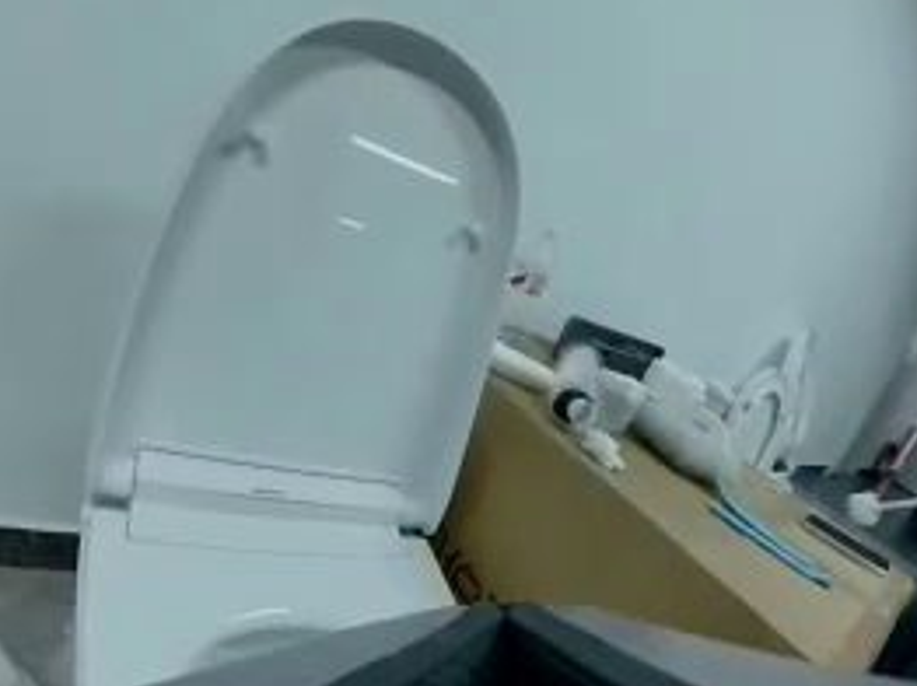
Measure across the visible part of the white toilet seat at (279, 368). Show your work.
True size ≈ 38.4 cm
Opposite edges: (124, 341), (479, 405)
Size in pixels = √((479 - 124)² + (405 - 341)²) = 361 px
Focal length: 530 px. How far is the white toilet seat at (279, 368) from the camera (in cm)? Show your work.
Depth = focal length · true size / size in pixels = 530 · 38.4 / 361 = 56.4 cm
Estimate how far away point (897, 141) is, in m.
1.70
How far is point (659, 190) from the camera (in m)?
1.09
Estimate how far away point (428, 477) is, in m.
0.63
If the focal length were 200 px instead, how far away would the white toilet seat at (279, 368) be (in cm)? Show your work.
Depth = focal length · true size / size in pixels = 200 · 38.4 / 361 = 21.3 cm
